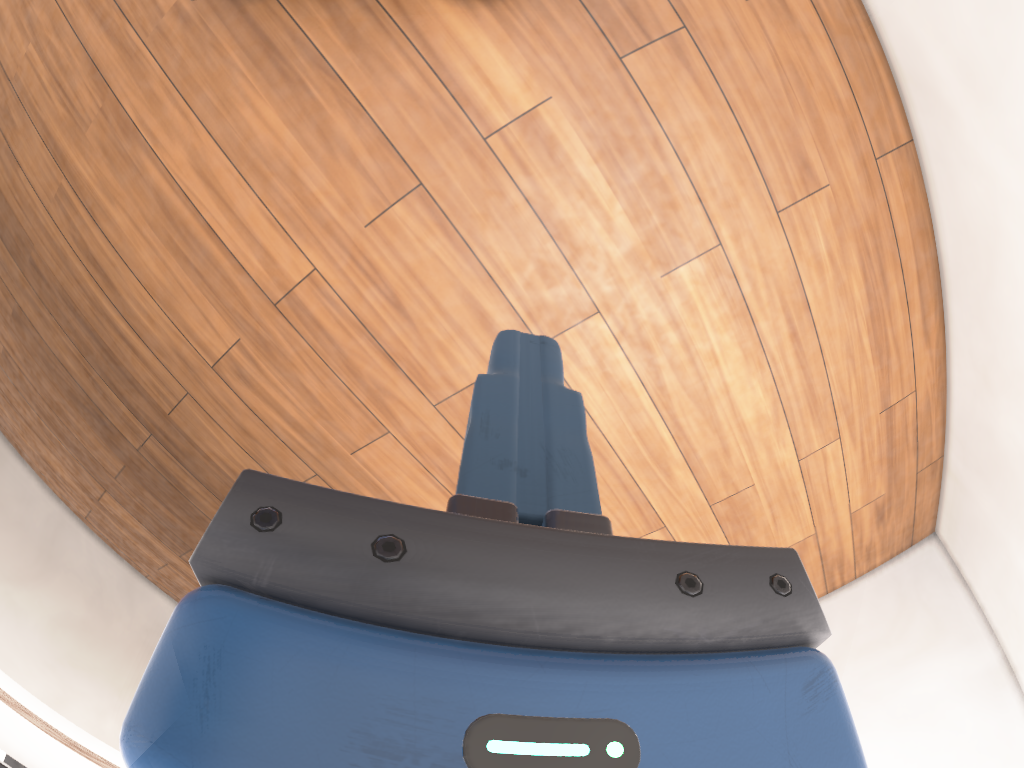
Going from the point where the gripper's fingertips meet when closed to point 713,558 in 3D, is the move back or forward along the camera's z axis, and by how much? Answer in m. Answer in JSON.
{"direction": "back", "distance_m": 0.086}

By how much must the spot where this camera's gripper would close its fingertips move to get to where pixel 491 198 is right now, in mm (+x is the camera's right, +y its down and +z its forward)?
(-37, -306, 602)

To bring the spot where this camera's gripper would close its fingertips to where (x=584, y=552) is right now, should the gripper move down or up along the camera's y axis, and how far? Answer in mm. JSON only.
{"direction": "down", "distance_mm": 29}

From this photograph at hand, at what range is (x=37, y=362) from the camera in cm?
95.3

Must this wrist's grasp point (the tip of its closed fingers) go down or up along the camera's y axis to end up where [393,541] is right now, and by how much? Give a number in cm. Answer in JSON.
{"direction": "down", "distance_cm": 2.5}

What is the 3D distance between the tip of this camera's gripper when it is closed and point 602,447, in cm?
90.9

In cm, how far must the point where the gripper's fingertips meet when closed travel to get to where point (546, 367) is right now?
2.6

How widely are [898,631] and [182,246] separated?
7.734 feet

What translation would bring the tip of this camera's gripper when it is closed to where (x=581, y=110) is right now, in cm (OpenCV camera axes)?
(10.9, -43.4, 51.7)

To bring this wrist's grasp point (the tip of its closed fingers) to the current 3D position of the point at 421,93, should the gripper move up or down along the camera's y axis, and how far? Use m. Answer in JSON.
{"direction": "up", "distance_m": 0.464}

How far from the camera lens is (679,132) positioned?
0.679 meters

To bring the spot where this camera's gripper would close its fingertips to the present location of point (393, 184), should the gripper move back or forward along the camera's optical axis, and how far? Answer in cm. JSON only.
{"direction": "forward", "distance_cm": 58.9}

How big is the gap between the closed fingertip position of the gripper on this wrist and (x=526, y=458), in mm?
61

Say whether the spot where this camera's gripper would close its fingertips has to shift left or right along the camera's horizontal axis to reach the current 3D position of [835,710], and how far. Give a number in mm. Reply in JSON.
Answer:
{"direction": "right", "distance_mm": 42}

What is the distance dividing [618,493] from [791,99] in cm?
92.7

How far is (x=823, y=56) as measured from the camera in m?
0.570

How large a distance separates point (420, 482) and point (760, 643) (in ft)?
3.594

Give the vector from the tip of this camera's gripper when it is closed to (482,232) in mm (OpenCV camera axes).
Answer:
(-53, -256, 634)

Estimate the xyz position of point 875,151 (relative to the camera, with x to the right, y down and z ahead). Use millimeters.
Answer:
(698, -446, 647)

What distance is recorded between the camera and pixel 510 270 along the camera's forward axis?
2.700ft
